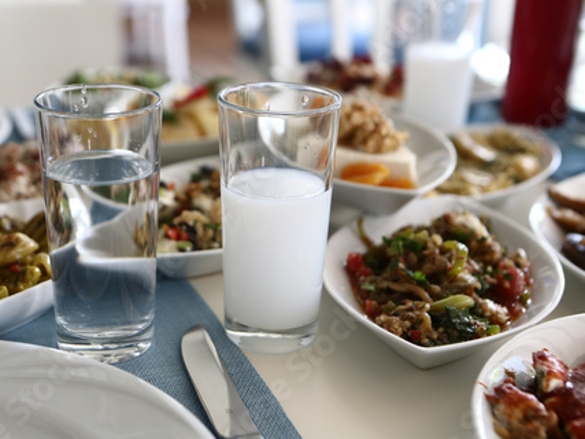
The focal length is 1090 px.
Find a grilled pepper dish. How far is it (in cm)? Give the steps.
Position in the image: (441, 280)
Edges: (350, 279), (532, 283)
Size in pixels = sqrt((532 - 350)**2 + (283 - 279)**2) = 182 px
True size ~ 10.2 cm
Depth = focal length * true size / size in pixels = 1090 * 10.2 / 182 = 61.1 cm
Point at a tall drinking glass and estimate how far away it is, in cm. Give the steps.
Position in the image: (100, 214)
Edges: (97, 85), (106, 360)
Size in pixels = sqrt((106 - 97)**2 + (360 - 85)**2) = 275 px
True size ~ 14.0 cm
Depth = focal length * true size / size in pixels = 1090 * 14.0 / 275 = 55.5 cm
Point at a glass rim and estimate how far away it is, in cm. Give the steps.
Position in the image: (97, 87)
Edges: (33, 100), (163, 102)
Size in pixels = sqrt((163 - 33)**2 + (102 - 100)**2) = 130 px
True size ~ 6.7 cm
Depth = focal length * true size / size in pixels = 1090 * 6.7 / 130 = 56.2 cm
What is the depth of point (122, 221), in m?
0.549
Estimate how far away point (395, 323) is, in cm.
56.2
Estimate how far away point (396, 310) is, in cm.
57.4
